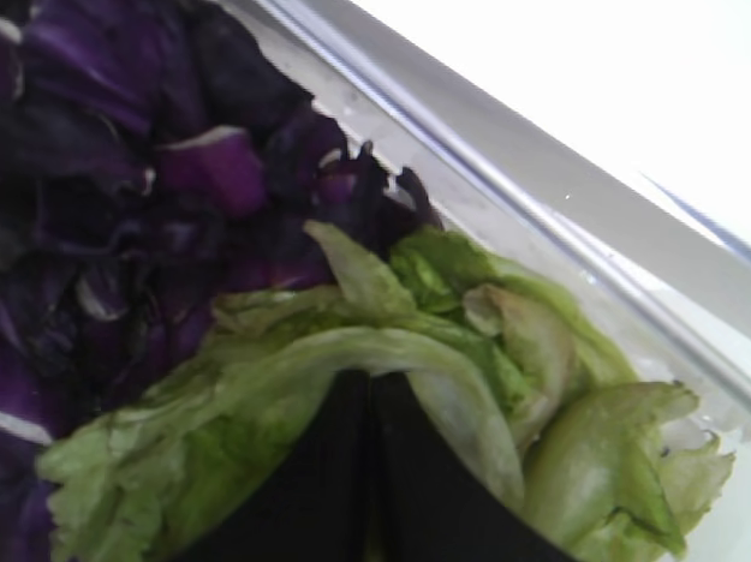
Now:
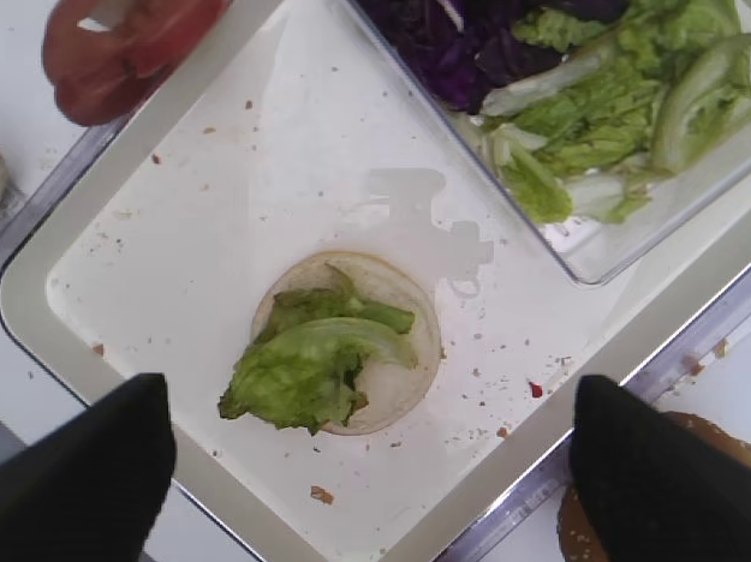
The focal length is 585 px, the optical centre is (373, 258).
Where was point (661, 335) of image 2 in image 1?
out of view
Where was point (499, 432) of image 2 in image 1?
out of view
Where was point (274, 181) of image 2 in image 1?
out of view
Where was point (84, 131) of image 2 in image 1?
out of view
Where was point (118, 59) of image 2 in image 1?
out of view
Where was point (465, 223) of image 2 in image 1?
out of view
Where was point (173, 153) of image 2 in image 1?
out of view
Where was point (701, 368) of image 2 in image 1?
out of view
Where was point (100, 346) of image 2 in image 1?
out of view
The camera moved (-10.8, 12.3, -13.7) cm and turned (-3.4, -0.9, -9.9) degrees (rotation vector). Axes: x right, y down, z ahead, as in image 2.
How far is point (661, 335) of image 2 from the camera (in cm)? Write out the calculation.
In image 1: out of view, so can't triangulate
Depth by eye ≈ 27.5 cm
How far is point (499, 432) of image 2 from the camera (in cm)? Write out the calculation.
In image 1: out of view, so can't triangulate
Depth by eye ≈ 30.6 cm
